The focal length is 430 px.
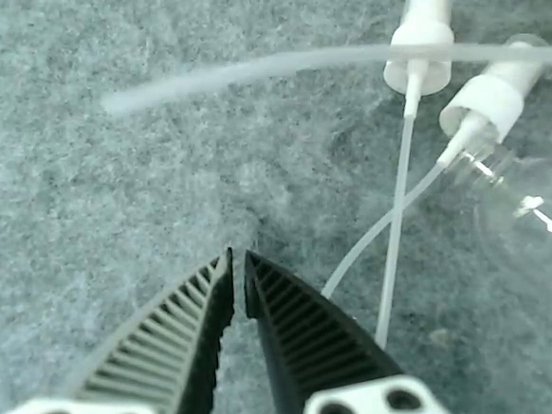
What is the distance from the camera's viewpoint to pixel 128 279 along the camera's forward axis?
144 millimetres

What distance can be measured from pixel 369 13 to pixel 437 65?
39 mm

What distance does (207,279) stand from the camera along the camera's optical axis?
12.2 centimetres

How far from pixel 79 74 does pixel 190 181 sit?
0.196 feet

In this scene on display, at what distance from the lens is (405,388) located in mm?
76

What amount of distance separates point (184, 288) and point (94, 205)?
0.187 ft

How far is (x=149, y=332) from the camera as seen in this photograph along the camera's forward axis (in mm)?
99

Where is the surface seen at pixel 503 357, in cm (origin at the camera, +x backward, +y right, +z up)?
(-13.5, 7.2, -4.8)

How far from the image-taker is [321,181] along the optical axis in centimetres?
14.9

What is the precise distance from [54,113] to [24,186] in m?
0.029

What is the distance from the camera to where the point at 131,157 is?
15.4 cm

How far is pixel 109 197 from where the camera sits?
5.94 inches

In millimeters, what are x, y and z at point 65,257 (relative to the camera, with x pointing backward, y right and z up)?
(-147, -72, -17)

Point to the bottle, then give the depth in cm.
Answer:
[537,224], 14.2 cm

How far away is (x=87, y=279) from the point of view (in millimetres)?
145
